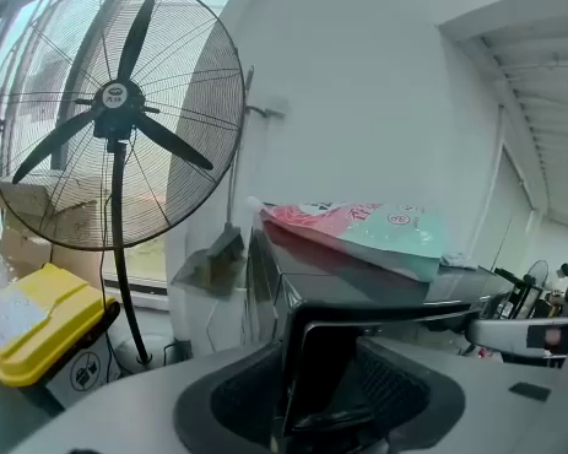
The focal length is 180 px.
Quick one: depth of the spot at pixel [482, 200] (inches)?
I'd estimate 46.5 in.
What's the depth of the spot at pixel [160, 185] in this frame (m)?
0.621 m, roughly.
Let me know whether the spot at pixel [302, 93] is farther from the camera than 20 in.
Yes.
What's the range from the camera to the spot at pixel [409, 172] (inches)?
Close to 35.9 in.
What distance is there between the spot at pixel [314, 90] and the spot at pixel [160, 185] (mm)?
approx 714 mm
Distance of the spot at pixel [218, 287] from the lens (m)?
It's 0.622 m away.
